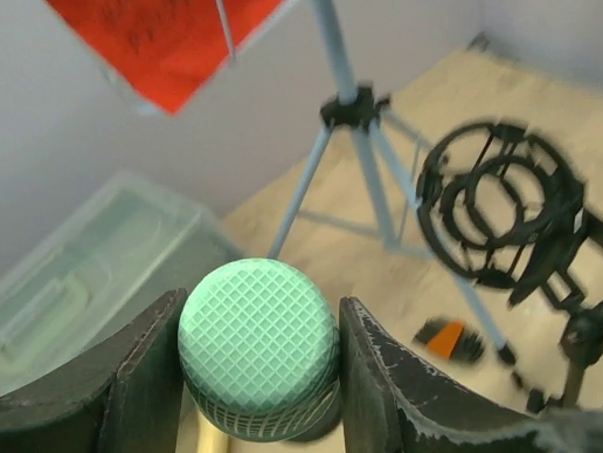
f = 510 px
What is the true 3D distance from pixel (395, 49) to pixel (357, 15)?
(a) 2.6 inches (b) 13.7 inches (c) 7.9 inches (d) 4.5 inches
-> d
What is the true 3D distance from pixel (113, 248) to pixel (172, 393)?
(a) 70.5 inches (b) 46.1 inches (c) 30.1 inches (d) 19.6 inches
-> d
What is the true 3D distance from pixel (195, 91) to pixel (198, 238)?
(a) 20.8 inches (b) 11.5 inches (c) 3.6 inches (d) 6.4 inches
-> b
